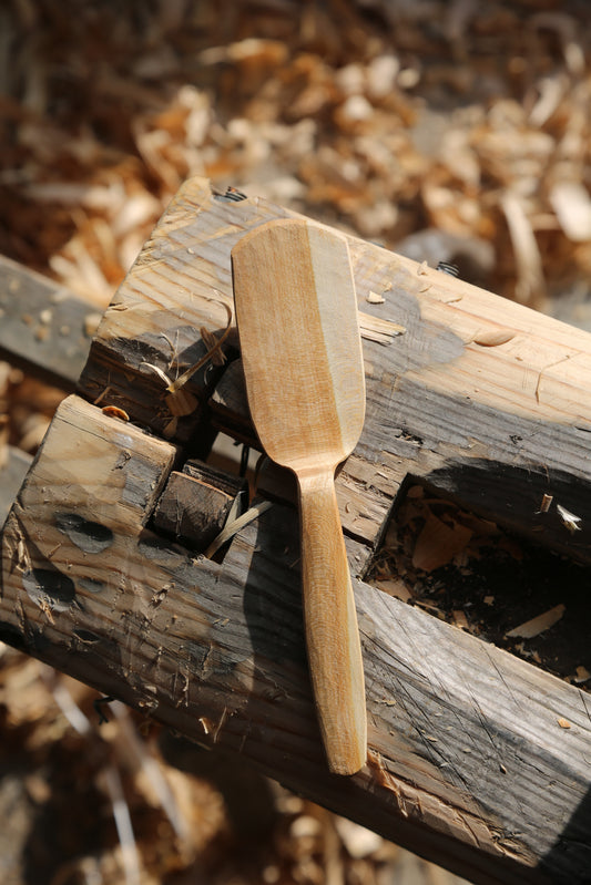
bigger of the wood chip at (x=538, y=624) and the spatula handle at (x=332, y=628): spatula handle
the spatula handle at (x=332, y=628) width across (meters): 0.022
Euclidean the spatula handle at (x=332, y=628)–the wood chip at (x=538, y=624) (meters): 0.121
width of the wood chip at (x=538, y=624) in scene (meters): 0.008
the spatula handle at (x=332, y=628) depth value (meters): 0.387
